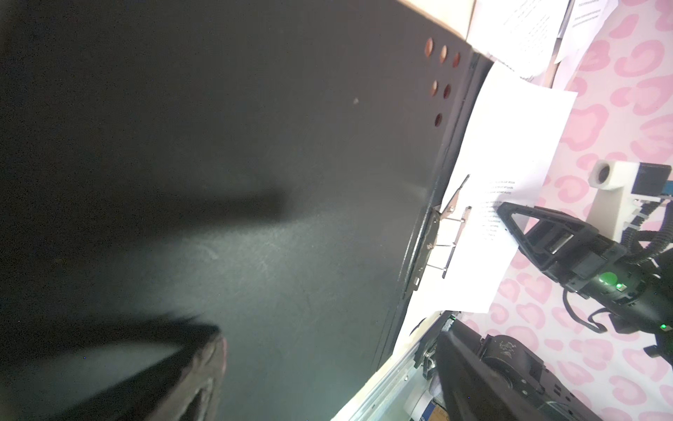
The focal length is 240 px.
Question: Is pixel (463, 121) or pixel (606, 139) the nearer one?
Answer: pixel (463, 121)

Question: How far away from the viewer does pixel (136, 273) sit in inches?
Answer: 2.5 inches

Question: Compute the depth of pixel (252, 62) in camera coordinates. Report lengths in inches.
Answer: 2.5 inches

Question: Depth reading at pixel (455, 129) in inches?
Answer: 6.5 inches

Question: What is the direct line distance between pixel (455, 129) and pixel (96, 352) in inches?
Answer: 8.0 inches

Question: Give me the depth of pixel (591, 335). Report lengths in inches.
Answer: 22.1 inches

Question: What depth does the camera see pixel (96, 352) at in inches?
Answer: 2.5 inches

